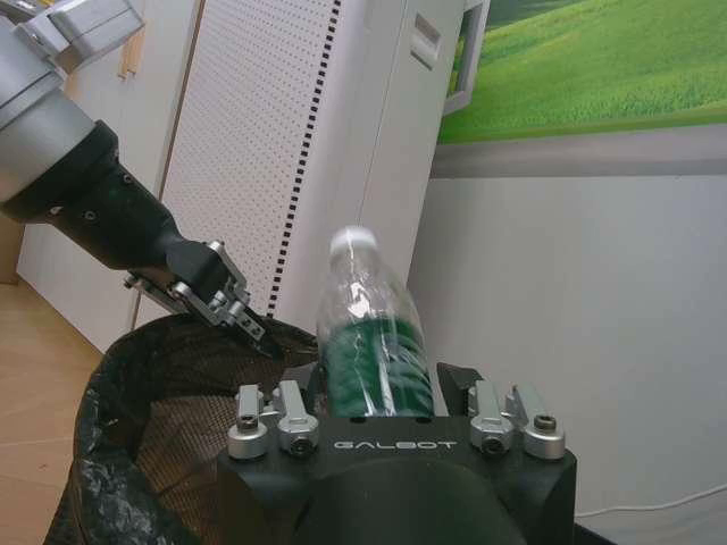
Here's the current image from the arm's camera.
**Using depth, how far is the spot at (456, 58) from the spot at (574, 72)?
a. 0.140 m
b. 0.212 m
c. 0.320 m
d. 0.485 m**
c. 0.320 m

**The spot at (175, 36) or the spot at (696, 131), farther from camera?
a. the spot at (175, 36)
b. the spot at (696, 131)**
a. the spot at (175, 36)

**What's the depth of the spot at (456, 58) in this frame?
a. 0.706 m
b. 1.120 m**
b. 1.120 m

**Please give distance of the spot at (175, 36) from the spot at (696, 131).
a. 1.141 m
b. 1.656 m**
a. 1.141 m

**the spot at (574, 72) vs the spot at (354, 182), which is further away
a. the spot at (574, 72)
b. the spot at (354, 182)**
a. the spot at (574, 72)

